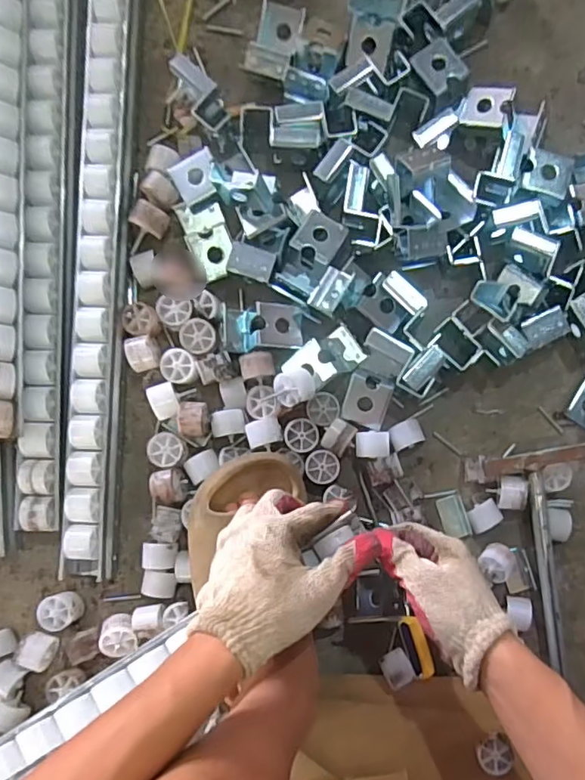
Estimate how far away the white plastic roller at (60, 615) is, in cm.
56.3
